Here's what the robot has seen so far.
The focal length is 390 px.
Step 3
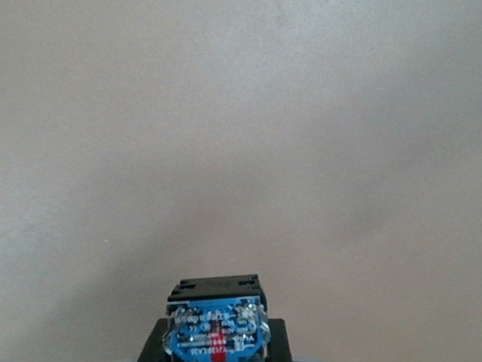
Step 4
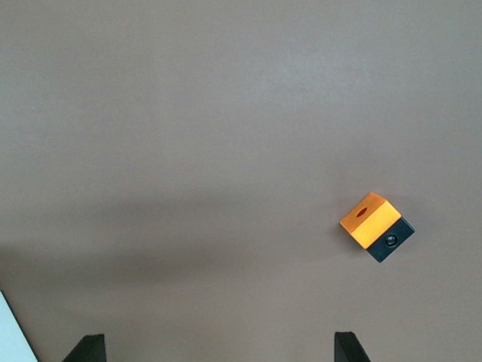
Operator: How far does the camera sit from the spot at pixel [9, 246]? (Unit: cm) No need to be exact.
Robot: Approx. 65 cm.
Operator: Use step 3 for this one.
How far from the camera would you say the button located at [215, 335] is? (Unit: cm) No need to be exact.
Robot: Approx. 13 cm.
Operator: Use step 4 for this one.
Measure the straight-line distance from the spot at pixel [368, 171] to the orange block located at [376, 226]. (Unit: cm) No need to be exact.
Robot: Approx. 10 cm.
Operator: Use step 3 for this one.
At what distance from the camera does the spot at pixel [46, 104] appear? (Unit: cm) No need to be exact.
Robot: Approx. 28 cm.
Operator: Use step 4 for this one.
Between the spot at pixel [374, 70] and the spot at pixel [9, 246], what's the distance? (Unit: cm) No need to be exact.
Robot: Approx. 66 cm.
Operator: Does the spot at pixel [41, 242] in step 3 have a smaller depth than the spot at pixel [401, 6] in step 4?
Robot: Yes.
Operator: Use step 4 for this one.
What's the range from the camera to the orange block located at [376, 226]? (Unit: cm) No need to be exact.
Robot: Approx. 56 cm.
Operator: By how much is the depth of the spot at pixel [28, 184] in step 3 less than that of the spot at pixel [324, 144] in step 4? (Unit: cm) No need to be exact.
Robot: 33 cm.
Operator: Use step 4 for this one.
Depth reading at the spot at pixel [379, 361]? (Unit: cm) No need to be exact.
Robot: Approx. 67 cm.
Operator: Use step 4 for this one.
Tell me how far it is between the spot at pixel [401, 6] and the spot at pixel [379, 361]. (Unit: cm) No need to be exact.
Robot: Approx. 59 cm.
